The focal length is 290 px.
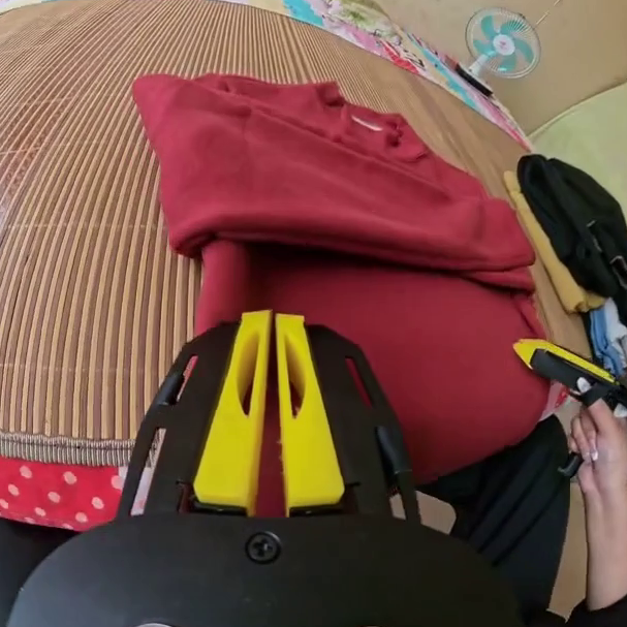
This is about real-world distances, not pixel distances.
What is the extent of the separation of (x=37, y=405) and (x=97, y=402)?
4.2 cm

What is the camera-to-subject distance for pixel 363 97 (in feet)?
1.491

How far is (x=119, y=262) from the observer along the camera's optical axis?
0.174 metres

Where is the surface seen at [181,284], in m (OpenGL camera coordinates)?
(-0.091, 0.021, -0.188)

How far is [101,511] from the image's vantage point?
0.128 m

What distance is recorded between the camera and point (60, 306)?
0.480 feet

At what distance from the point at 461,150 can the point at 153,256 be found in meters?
0.673

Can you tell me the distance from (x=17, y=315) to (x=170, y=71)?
1.185 feet

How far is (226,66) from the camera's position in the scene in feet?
1.079

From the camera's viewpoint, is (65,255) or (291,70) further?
(291,70)

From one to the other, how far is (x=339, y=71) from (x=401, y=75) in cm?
31.6

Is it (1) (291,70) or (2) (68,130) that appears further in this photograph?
(1) (291,70)

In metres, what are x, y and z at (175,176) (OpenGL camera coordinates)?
(-0.096, 0.099, -0.179)

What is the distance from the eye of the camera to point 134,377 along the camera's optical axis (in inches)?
6.05

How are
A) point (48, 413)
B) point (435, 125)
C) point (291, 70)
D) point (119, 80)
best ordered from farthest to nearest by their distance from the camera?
point (435, 125) > point (291, 70) > point (119, 80) > point (48, 413)

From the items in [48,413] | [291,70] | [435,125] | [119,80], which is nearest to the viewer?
[48,413]

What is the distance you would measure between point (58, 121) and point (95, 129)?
57 mm

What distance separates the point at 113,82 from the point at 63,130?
0.112 m

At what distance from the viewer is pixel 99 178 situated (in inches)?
7.47

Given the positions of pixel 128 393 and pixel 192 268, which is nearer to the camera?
pixel 128 393

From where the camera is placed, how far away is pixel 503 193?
58.7 cm

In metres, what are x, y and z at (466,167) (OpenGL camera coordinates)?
(0.324, 0.299, -0.525)

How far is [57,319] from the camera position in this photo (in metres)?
0.143
